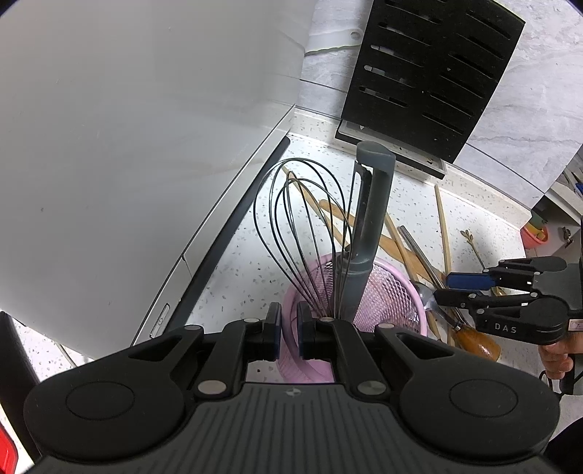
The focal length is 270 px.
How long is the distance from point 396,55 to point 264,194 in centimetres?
22.5

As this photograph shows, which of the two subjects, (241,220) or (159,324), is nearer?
(159,324)

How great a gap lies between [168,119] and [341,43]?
10.99 inches

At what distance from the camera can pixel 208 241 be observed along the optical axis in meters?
0.23

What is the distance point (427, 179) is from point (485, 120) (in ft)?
0.45

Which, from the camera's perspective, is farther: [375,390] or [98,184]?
[98,184]

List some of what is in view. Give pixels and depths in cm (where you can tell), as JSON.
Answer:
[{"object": "wire whisk", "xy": [302, 226]}, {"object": "big white appliance", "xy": [128, 146], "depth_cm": 9.2}, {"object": "brown wooden handle", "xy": [474, 343], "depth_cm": 21.3}, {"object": "pink mesh basket", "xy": [386, 299]}, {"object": "black knife block", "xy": [430, 73], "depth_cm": 22.8}]

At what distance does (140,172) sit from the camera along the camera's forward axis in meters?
0.11

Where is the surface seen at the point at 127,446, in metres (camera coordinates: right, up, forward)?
(-0.032, -0.039, 0.033)

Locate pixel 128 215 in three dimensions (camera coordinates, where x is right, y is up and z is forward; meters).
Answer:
(-0.077, 0.012, 0.110)

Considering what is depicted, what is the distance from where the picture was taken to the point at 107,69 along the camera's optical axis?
62mm

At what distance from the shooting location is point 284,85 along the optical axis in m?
0.27

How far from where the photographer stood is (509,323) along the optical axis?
15.3 cm

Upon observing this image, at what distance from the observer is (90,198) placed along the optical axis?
8.1 centimetres

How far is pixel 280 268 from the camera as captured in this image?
265 millimetres

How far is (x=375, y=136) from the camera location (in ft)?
1.10

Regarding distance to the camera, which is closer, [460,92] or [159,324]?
[159,324]

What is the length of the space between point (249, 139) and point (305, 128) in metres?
0.18
